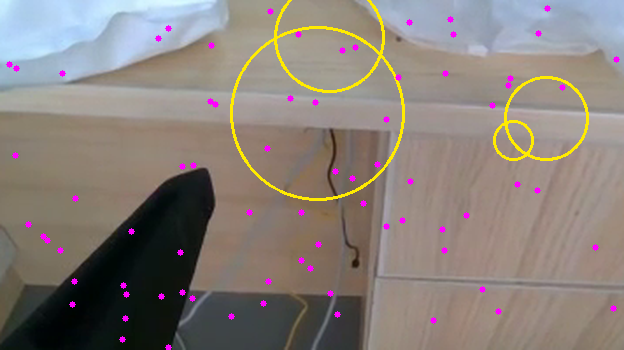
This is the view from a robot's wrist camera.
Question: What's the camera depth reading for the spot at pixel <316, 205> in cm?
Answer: In this image, the depth of the spot at pixel <316, 205> is roughly 107 centimeters.

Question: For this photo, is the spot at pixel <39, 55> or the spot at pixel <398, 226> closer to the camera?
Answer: Of the spot at pixel <39, 55> and the spot at pixel <398, 226>, the lower depth value goes to the spot at pixel <39, 55>.

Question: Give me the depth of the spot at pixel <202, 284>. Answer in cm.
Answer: The distance from the camera to the spot at pixel <202, 284> is 131 centimeters.

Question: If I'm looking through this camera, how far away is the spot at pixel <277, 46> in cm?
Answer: The camera is separated from the spot at pixel <277, 46> by 31 centimeters.

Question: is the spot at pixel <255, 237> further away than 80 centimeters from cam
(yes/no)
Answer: Yes

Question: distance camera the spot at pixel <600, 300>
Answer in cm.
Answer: The image puts the spot at pixel <600, 300> at a depth of 38 centimeters.

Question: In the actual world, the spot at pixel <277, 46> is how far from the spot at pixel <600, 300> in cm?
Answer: The vector from the spot at pixel <277, 46> to the spot at pixel <600, 300> has a length of 27 centimeters.

